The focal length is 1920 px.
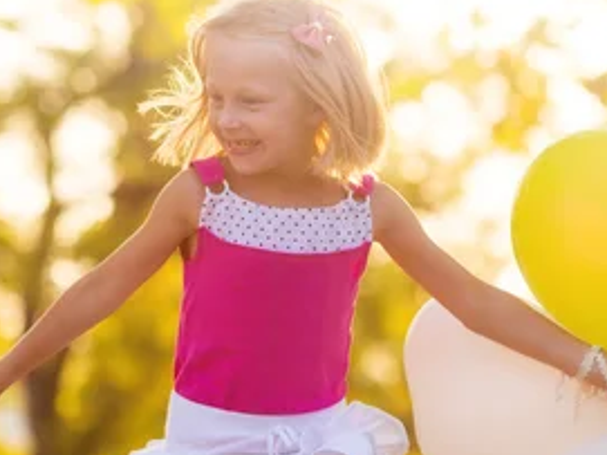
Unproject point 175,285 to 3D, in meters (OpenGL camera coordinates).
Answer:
(-1.27, -0.58, -19.04)

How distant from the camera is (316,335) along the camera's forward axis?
403 centimetres

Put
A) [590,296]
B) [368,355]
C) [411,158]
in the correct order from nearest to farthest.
[590,296], [411,158], [368,355]

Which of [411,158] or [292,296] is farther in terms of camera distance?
[411,158]

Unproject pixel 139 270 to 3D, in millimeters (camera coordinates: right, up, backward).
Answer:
(-343, -89, -4019)

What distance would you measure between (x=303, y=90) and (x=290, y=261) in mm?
357

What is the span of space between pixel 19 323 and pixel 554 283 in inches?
663

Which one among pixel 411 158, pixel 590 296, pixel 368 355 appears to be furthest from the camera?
pixel 368 355

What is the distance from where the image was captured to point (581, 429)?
407 centimetres

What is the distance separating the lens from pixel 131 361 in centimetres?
2122

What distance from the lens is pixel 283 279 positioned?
4.00 m

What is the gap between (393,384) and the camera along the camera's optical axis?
2190cm

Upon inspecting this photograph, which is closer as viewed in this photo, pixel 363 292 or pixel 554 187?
pixel 554 187

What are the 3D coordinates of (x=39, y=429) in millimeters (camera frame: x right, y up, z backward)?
(-2612, -1992, -18954)

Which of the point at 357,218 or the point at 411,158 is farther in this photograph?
the point at 411,158

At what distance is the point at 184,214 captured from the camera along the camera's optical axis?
4.03 m

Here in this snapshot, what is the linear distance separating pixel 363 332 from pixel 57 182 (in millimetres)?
4013

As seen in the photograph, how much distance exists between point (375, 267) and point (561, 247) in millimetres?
16739

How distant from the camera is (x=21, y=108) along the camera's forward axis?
59.8 ft

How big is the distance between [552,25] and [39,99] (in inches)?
435

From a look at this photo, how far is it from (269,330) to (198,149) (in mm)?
471

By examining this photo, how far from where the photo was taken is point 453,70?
8443mm

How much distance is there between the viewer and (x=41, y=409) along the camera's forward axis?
18939mm
